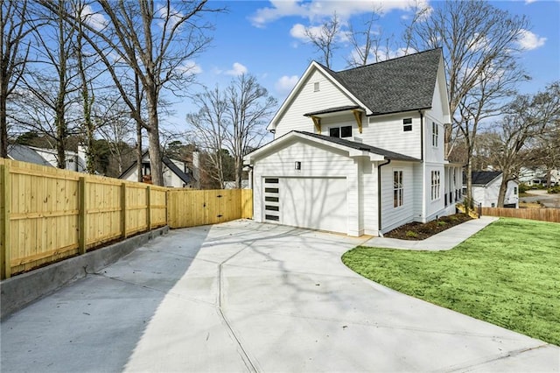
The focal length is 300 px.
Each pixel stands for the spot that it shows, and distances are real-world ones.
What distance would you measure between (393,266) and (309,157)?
19.1ft

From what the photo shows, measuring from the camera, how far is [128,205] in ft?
26.5

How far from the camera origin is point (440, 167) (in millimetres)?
15672

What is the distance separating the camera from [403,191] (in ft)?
40.7

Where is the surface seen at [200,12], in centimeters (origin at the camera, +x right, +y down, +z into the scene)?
(-329, -723, 1236)

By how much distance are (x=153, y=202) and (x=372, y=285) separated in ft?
25.9

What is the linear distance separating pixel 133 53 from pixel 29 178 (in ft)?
28.7

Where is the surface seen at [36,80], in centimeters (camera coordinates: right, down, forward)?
(-991, -432, 1209)

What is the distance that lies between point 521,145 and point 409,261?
27656 mm

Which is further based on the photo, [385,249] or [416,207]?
[416,207]

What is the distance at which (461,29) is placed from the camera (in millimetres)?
23016

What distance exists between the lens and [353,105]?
13.9 meters

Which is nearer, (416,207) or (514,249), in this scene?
(514,249)

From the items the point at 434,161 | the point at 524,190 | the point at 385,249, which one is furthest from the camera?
the point at 524,190

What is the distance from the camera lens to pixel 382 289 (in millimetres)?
5148

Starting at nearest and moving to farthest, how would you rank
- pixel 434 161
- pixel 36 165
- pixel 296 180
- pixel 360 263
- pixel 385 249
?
pixel 36 165, pixel 360 263, pixel 385 249, pixel 296 180, pixel 434 161

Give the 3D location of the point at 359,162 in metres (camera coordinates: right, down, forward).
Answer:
(2.71, -0.82, 10.18)

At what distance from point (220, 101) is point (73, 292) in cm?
3164

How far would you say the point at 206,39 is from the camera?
13.2m

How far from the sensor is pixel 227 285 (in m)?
5.30

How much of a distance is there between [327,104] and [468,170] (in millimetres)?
18614

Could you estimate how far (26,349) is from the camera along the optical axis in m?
3.16
